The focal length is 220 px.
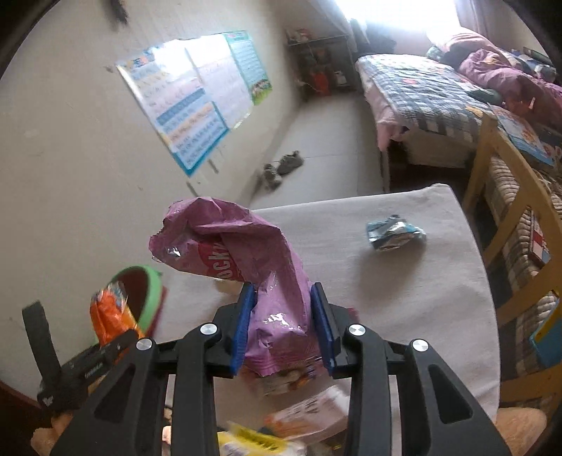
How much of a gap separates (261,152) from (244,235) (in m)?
1.32

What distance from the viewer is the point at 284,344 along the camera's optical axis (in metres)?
0.10

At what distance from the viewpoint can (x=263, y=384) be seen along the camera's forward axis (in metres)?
0.20

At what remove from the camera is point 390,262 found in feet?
0.90

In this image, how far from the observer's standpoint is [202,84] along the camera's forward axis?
786mm

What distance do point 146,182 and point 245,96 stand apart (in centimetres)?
87.4

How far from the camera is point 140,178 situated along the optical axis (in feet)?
1.93

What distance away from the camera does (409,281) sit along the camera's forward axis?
247 millimetres

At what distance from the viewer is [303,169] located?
124.1cm

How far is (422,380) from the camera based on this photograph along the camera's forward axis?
0.04 meters

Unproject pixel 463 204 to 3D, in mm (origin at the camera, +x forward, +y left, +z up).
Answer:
(496, -572, 103)

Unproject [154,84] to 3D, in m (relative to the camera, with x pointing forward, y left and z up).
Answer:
(0.551, 0.480, 0.575)

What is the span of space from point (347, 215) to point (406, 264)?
12.8 cm

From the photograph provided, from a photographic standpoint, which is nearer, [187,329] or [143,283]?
[187,329]

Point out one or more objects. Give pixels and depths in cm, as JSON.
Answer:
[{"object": "grey table", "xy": [422, 298], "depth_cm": 22.6}, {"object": "purple foil wrapper", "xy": [246, 267], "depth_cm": 12.4}]

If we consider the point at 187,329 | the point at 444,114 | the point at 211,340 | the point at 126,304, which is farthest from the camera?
the point at 444,114

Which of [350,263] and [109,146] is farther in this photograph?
[109,146]

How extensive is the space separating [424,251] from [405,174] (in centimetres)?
37.4
